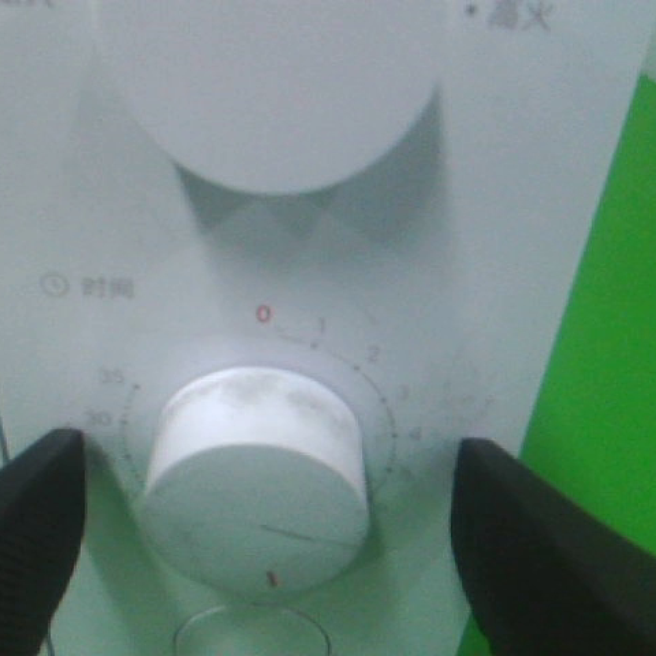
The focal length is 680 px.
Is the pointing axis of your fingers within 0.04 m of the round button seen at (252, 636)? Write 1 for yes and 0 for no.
0

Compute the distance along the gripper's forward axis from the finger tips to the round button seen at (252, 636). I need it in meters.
0.014

